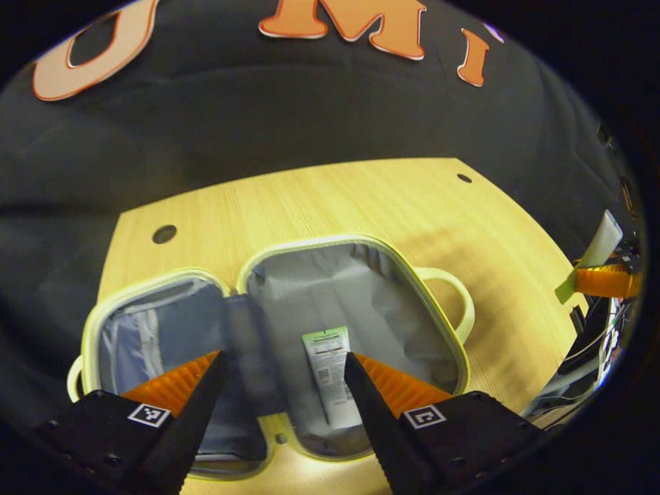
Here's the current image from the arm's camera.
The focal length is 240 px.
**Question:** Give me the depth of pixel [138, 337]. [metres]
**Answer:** 0.212 metres.

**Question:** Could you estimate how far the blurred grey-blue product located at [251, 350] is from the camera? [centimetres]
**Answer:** 20.9 centimetres.

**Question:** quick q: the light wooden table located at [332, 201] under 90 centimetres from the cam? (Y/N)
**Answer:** Y.

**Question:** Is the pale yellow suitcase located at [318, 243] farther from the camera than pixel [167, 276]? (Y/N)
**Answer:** Y.

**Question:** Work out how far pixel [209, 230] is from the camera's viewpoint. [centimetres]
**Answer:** 41.3 centimetres.

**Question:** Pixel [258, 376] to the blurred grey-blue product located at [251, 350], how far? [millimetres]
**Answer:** 32 millimetres.

